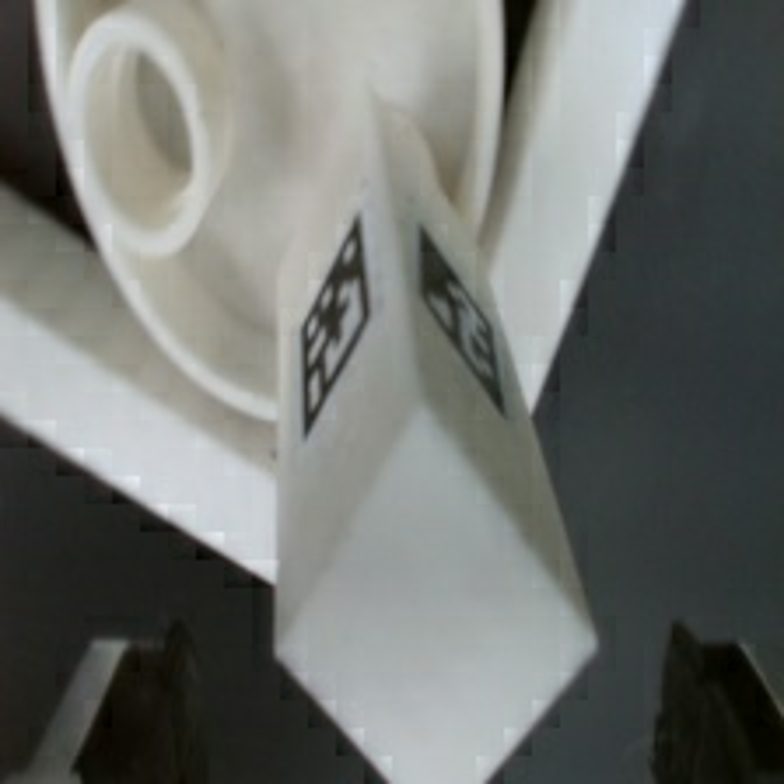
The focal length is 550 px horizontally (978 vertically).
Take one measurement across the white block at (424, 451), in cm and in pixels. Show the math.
Physical size ≈ 4.6 cm
Edges: (280, 493), (525, 423)
Size in the image = √((525 − 280)² + (493 − 423)²) = 255 px
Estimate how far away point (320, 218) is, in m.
0.128
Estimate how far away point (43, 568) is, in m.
0.202
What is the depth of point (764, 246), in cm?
16.0
